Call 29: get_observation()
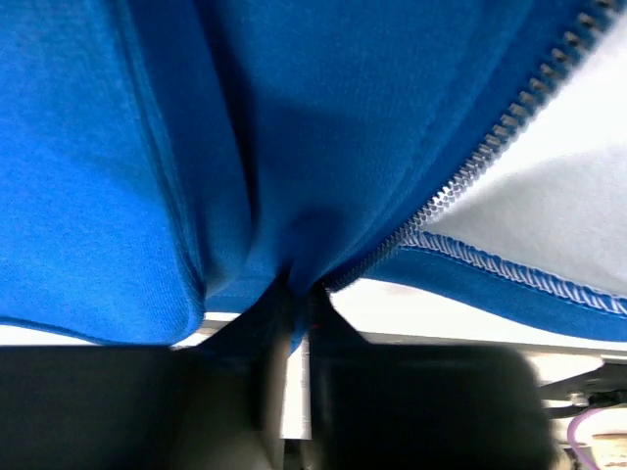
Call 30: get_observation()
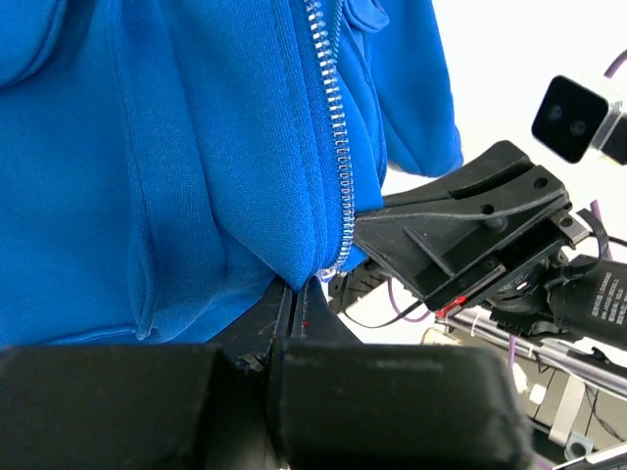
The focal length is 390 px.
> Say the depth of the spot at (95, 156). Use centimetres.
12.4 cm
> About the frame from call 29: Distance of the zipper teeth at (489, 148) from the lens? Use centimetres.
9.5 cm
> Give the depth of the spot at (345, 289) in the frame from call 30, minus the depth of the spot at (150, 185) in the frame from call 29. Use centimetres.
41.1 cm
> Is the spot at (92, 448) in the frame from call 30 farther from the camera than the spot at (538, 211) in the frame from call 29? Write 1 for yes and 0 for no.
0
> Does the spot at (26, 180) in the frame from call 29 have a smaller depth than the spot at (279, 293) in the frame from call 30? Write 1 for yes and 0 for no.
1
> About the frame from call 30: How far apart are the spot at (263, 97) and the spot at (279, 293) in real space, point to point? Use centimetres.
5.7 cm
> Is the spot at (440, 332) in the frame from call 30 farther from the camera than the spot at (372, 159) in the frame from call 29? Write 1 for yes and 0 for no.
1
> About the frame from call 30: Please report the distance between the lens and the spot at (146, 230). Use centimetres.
12.5 cm
